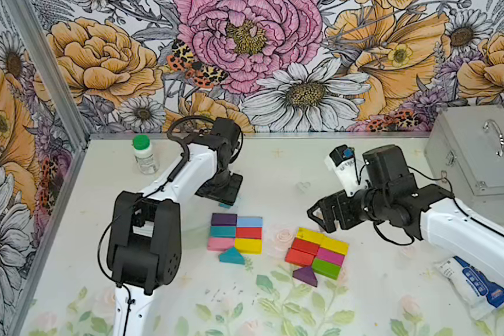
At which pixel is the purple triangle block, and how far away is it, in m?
(305, 274), 0.950 m
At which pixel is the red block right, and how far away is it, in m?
(308, 247), 1.002 m
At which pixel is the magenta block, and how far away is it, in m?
(326, 254), 0.989 m
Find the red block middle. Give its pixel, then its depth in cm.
(293, 255), 98.5 cm
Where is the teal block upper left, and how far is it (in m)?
(233, 255), 0.980 m
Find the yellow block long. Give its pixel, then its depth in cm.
(326, 243), 101.9 cm
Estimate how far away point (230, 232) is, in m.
1.023
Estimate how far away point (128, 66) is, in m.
1.102
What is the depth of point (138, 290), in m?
0.637
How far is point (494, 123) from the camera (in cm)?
98.4
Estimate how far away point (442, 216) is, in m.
0.615
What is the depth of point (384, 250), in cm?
100.8
